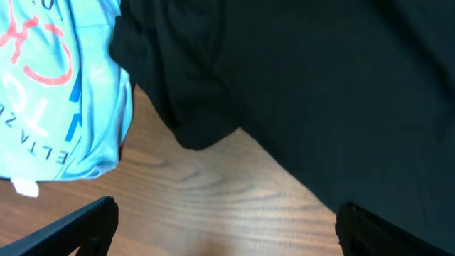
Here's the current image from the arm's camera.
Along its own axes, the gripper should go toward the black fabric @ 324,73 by 94 millimetres to the right and 22 millimetres up.
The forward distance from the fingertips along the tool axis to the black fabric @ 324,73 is 154 millimetres.
